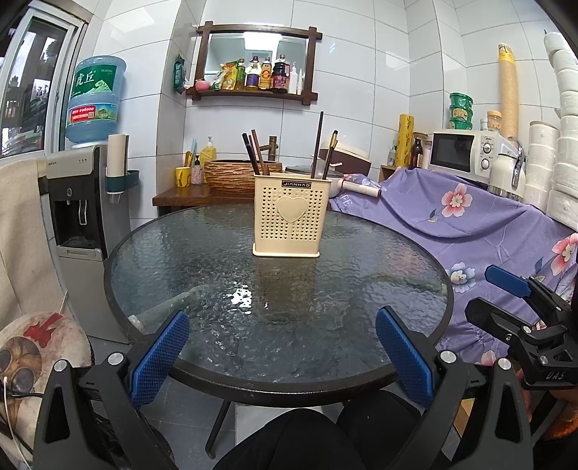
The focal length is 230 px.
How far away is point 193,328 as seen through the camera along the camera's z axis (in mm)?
246

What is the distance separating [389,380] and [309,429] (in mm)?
194

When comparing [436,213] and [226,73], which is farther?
[226,73]

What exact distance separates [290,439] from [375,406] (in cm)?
15.8

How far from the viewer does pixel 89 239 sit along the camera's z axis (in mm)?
697

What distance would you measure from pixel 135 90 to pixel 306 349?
3.944 feet

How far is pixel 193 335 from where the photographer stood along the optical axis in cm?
23.5

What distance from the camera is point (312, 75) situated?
3.828ft

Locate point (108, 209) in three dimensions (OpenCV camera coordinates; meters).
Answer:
(-0.739, -0.112, 0.737)

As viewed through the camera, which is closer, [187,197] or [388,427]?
[388,427]

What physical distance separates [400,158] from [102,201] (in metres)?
1.580

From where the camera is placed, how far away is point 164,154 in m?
0.969

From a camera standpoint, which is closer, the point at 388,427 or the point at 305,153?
the point at 388,427

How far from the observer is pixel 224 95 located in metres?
1.150

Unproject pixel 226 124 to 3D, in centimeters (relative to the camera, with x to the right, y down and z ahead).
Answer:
(-36.9, -66.1, 124.4)

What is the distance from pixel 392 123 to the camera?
136.3cm

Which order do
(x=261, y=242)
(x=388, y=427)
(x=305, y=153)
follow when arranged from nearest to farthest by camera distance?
(x=388, y=427) → (x=261, y=242) → (x=305, y=153)

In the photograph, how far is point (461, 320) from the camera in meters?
0.564

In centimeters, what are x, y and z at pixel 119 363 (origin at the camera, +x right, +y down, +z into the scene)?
(-6.0, 4.5, 5.6)

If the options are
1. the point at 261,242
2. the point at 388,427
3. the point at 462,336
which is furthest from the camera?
the point at 462,336

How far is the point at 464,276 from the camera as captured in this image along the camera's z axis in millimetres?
616

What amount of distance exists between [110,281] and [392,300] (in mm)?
468

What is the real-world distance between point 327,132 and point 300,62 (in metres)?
0.510
